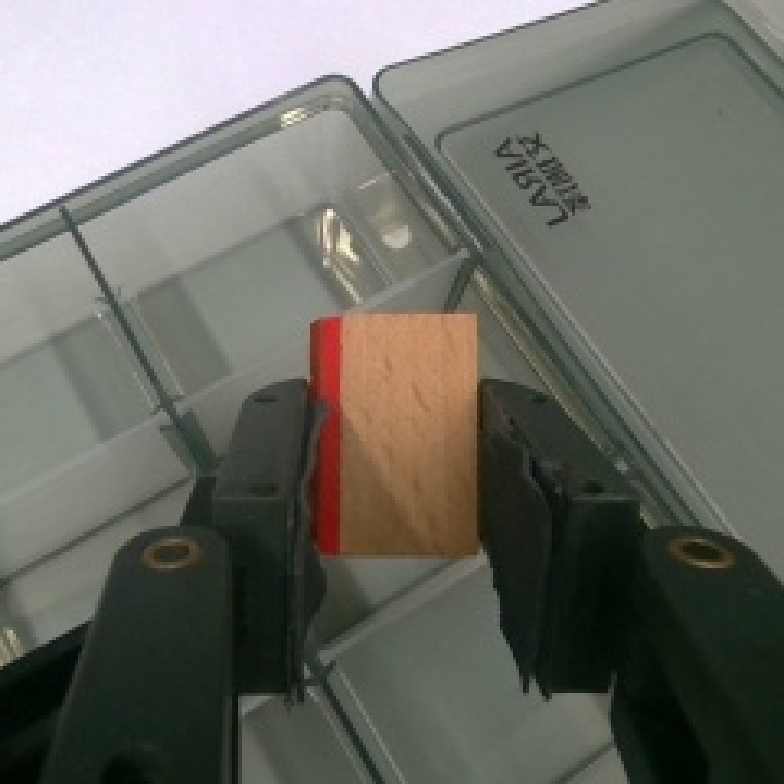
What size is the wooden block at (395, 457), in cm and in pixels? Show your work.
True size ≈ 3.2 cm
Edge pixels: (395, 315), (395, 556)
Apparent size = 556 - 315 = 241 px
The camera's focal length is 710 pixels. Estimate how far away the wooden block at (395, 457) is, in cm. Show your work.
Distance = focal length * true size / apparent size = 710 * 3.2 / 241 = 9.4 cm
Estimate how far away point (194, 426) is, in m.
0.12
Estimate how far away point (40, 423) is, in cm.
16.4
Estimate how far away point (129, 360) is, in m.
0.17
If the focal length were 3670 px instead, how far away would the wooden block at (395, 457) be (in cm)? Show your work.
Distance = focal length * true size / apparent size = 3670 * 3.2 / 241 = 48.7 cm
